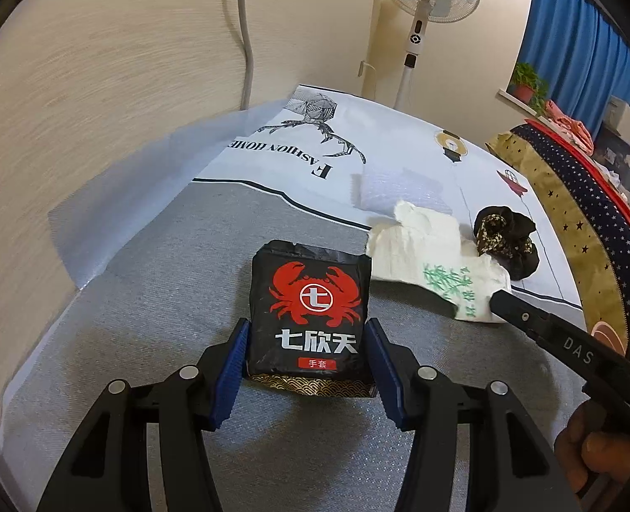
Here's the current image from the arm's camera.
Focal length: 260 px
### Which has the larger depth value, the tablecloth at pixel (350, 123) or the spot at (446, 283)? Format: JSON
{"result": "tablecloth at pixel (350, 123)"}

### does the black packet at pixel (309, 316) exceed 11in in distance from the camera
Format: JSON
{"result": false}

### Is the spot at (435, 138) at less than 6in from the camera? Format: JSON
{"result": false}

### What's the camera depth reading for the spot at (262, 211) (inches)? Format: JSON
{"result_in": 7.9}

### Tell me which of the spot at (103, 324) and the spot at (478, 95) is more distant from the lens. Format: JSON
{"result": "spot at (478, 95)"}

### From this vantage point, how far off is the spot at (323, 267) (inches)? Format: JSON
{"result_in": 5.5}

